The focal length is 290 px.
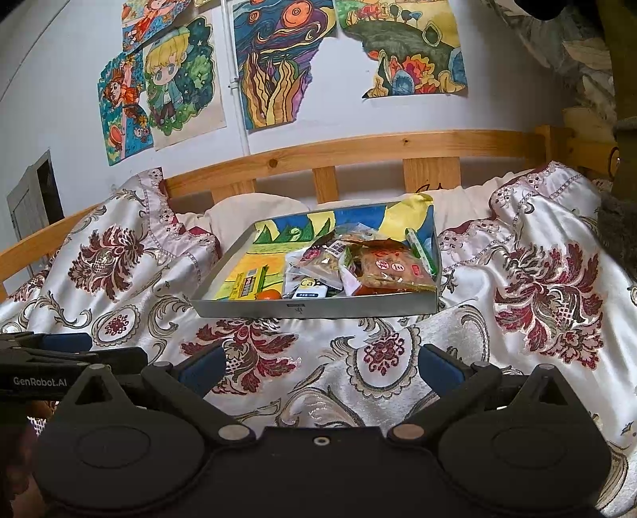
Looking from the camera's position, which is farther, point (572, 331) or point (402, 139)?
point (402, 139)

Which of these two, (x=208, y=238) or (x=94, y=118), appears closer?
(x=208, y=238)

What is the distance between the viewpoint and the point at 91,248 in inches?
17.63

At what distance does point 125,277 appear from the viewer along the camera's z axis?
0.47 meters

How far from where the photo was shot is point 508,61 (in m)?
0.43

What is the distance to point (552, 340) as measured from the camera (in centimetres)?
21.5

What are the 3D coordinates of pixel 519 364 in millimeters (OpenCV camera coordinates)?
(172, 78, 209)

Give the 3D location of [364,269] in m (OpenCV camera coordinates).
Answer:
(0.049, -0.007, 0.338)

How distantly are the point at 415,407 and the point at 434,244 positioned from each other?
0.24 m

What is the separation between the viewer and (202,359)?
0.349 ft

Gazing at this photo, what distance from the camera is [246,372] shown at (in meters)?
0.31

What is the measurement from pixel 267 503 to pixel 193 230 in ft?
1.92

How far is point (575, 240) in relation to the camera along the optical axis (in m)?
0.24

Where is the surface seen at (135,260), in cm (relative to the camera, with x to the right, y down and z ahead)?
(-37.0, -2.9, 51.1)

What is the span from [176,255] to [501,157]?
0.69 meters

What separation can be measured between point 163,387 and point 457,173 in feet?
2.00

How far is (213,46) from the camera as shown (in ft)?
1.84

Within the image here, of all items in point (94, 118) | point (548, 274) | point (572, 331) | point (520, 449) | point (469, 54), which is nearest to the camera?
point (520, 449)

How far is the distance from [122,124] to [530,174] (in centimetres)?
108.4

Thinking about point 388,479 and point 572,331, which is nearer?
point 388,479

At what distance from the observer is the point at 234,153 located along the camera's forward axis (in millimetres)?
688

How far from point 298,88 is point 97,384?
2.270 feet

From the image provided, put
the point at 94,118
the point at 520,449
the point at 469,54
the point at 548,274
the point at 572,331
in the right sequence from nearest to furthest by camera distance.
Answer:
the point at 520,449 < the point at 572,331 < the point at 548,274 < the point at 469,54 < the point at 94,118
